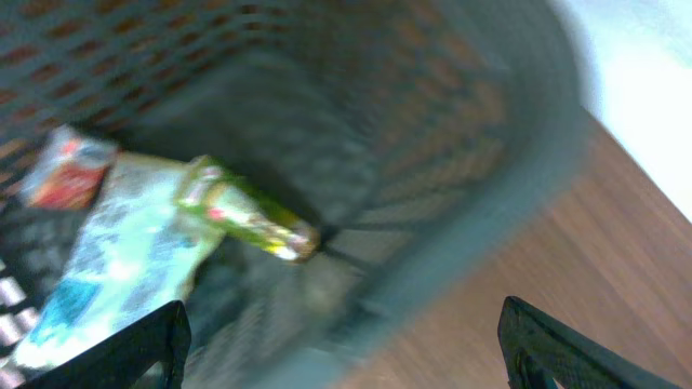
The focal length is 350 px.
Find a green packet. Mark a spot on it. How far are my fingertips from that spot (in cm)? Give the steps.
Where the fingertips would meet: at (343, 319), depth: about 9.5 cm
Green packet: at (217, 196), depth: about 31.6 cm
Forward = object depth - fingertip depth = 31.6 - 9.5 = 22.1 cm
Right of the fingertips: about -11.6 cm
Down from the fingertips: about -3.3 cm
Distance = sqrt(forward^2 + right^2 + down^2) = sqrt(22.1^2 + (-11.6)^2 + (-3.3)^2) = 25.2 cm
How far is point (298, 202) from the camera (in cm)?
38.0
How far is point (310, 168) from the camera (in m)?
0.387
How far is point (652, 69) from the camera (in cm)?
39.8
